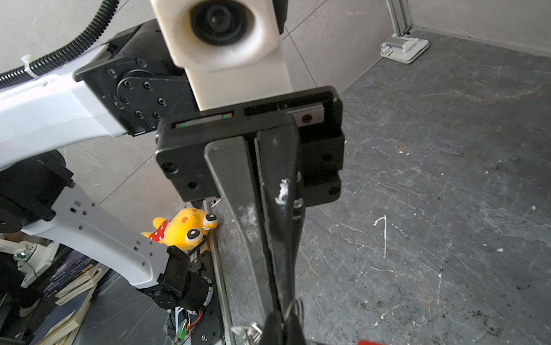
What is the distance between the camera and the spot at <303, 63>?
71.7cm
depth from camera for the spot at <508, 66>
46.6cm
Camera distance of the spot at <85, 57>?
20.3cm
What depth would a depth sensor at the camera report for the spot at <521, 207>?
34.0cm
